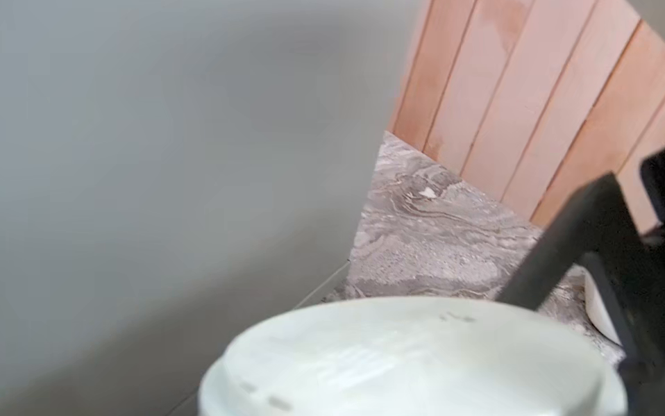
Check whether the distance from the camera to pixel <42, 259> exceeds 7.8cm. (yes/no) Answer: yes
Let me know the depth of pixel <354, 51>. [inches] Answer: 9.8in
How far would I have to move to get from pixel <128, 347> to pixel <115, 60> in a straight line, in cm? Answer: 12.2cm
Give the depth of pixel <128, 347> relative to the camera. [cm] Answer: 22.0cm
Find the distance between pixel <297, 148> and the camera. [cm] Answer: 25.1cm
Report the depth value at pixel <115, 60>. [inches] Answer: 6.0in
